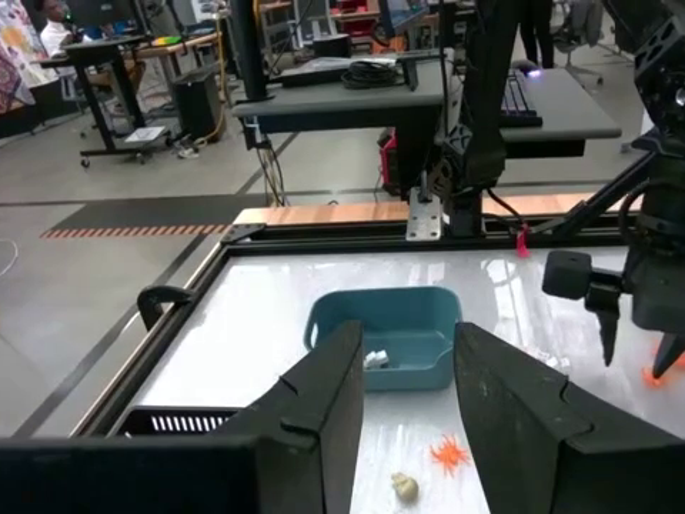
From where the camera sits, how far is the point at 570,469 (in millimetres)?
55

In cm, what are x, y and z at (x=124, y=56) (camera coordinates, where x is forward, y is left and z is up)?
(407.0, 186.5, 172.5)

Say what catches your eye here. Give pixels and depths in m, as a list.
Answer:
- tan skull [404, 487]: 0.357 m
- blue-grey bin [386, 336]: 0.520 m
- small orange spider [450, 456]: 0.383 m

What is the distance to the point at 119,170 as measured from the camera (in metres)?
4.015

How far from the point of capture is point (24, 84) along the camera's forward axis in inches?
207.27

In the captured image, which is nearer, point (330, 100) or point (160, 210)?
point (330, 100)

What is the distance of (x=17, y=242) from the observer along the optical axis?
3031 millimetres

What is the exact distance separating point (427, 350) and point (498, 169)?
27.3 cm

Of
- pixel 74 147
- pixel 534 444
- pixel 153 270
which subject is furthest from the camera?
pixel 74 147

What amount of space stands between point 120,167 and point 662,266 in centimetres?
435.0

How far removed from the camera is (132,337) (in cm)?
200.9

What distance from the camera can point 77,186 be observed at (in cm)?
379.5

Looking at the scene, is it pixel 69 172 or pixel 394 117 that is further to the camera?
pixel 69 172

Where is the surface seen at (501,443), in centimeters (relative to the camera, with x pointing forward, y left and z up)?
(7.6, -2.7, -3.1)

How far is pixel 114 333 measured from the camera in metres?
2.058

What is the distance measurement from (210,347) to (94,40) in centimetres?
427.8

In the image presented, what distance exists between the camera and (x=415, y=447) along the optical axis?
39.5 centimetres

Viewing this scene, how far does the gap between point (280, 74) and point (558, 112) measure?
0.639 metres
